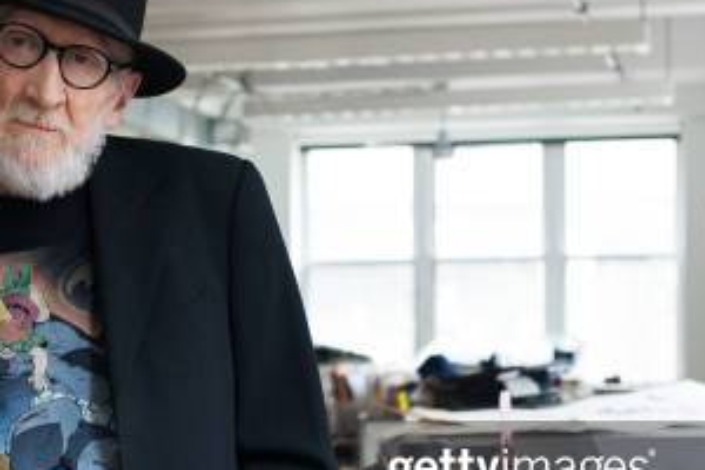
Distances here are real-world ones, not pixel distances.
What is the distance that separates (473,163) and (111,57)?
47.6 ft

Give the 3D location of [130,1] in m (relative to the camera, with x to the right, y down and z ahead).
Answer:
(-0.27, -0.28, 1.89)

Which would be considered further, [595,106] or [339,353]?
[595,106]

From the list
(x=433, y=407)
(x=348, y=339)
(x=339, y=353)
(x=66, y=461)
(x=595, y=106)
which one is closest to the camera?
(x=66, y=461)

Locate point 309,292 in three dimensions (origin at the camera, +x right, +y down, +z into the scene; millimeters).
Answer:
(-455, 603, 16415)

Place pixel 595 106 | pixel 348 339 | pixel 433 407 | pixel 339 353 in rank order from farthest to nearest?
pixel 348 339
pixel 595 106
pixel 339 353
pixel 433 407

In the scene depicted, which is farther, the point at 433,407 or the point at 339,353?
the point at 339,353

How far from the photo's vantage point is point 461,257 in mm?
16262

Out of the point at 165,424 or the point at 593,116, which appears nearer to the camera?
the point at 165,424

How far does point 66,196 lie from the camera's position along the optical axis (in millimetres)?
1885

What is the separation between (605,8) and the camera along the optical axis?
9125 millimetres

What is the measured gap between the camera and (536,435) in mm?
3828

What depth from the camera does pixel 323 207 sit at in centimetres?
1654

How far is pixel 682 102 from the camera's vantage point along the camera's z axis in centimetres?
1519

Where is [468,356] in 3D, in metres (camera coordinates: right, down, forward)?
(0.39, 0.41, 5.36)

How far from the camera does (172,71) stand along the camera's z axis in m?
1.96

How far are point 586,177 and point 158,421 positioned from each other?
14597 mm

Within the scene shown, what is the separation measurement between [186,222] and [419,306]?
1442cm

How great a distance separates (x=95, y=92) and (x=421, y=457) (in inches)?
65.5

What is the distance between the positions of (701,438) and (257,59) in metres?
6.35

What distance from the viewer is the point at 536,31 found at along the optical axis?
9.75 m

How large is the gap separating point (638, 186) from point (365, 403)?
8986 millimetres

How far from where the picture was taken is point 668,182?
1599cm
